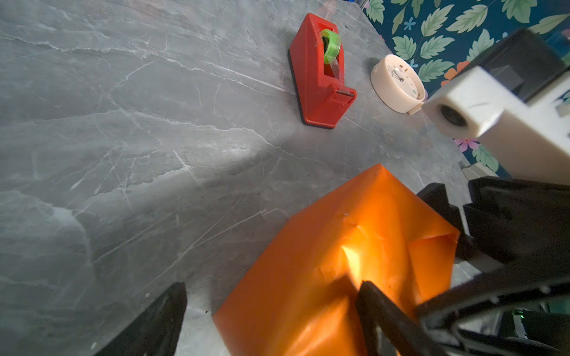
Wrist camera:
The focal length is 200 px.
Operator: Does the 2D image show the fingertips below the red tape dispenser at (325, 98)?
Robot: yes
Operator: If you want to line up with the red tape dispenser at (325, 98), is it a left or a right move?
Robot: right
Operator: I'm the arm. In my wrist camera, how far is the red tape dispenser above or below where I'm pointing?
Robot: 59 millimetres up
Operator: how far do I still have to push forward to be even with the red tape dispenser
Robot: about 229 millimetres
